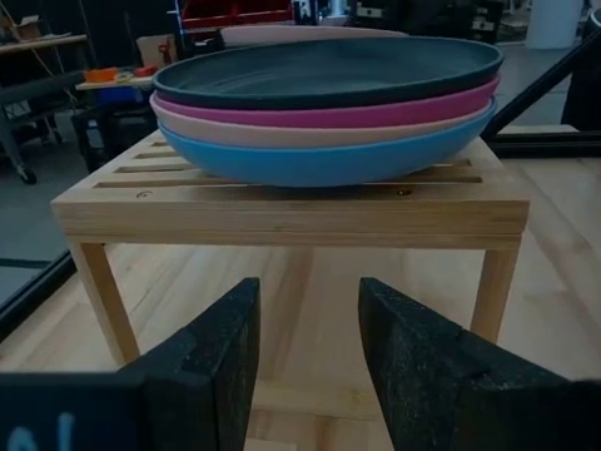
**Question:** I'm trying to figure out how much farther back the spot at 368,58 is than the spot at 452,169. Any idea? Tell me briefly.
**Answer:** By about 0.053 m.

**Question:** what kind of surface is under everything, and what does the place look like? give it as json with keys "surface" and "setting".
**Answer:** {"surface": "light wooden tabletop", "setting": "indoor workshop or lab"}

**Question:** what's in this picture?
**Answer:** a stack of colourful plates sits on a small slatted wooden stand, with two dark gripper fingers in front and a cluttered workspace behind.

**Question:** Relative to the spot at 516,144, how far back does the spot at 55,49 sit? Tell me briefly.
**Answer:** Depth difference is 2.807 m.

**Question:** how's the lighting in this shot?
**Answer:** fairly dim

